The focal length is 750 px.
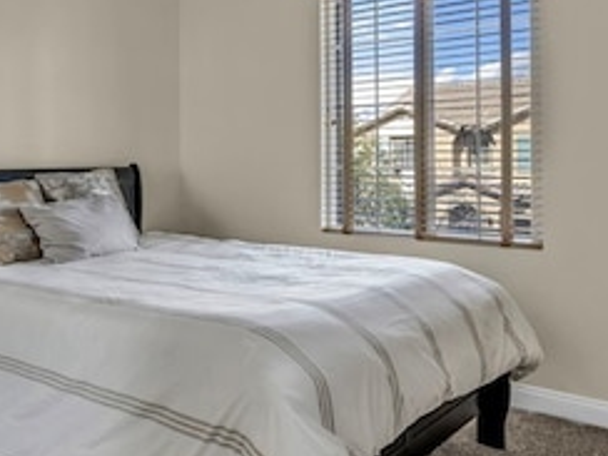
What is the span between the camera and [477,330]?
2.95m

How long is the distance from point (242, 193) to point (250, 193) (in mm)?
57

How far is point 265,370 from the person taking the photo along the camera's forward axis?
202 centimetres

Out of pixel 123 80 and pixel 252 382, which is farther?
pixel 123 80

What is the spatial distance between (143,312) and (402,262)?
1.29 metres

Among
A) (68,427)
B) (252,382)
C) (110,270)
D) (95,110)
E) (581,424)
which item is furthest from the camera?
(95,110)

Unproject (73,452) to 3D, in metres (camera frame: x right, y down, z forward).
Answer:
(-0.73, 0.70, 2.35)

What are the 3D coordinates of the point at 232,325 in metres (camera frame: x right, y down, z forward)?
(-0.21, 0.27, 2.18)

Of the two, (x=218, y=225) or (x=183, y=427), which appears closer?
(x=183, y=427)

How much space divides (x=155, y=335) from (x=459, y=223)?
215 centimetres

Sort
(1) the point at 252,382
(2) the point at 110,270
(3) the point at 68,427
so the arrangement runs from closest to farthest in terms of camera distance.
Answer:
1. (1) the point at 252,382
2. (3) the point at 68,427
3. (2) the point at 110,270

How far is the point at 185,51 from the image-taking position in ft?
16.3

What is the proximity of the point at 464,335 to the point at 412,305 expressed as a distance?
272 mm

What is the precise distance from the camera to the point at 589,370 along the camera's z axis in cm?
369

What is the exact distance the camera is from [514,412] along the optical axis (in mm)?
3810

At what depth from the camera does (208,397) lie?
207cm

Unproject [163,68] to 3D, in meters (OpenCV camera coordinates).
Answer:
(-0.95, -1.06, 4.85)

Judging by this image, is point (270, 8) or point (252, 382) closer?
point (252, 382)

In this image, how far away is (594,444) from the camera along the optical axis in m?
3.43

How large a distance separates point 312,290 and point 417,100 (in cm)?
173

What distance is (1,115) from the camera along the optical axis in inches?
150

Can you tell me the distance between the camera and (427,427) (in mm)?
2681

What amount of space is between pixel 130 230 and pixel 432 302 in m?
1.66
